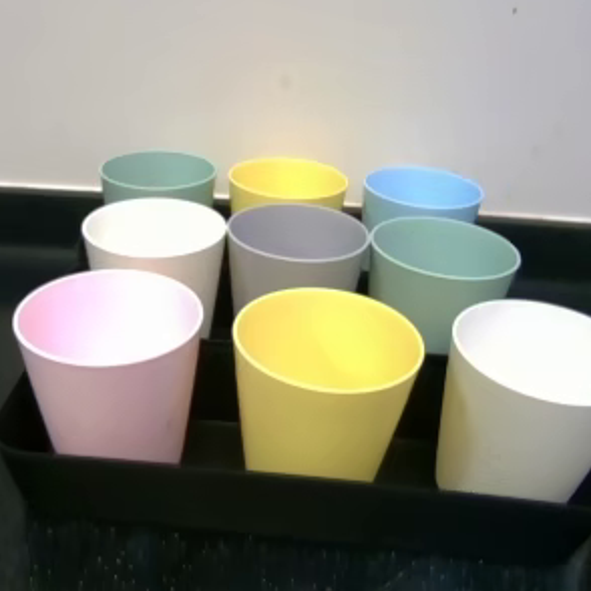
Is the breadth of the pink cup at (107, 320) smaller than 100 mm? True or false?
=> True.
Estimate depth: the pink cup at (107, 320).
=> It's 301 mm away.
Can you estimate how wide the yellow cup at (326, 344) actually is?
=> About 68 mm.
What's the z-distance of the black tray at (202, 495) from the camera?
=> The depth is 271 mm.
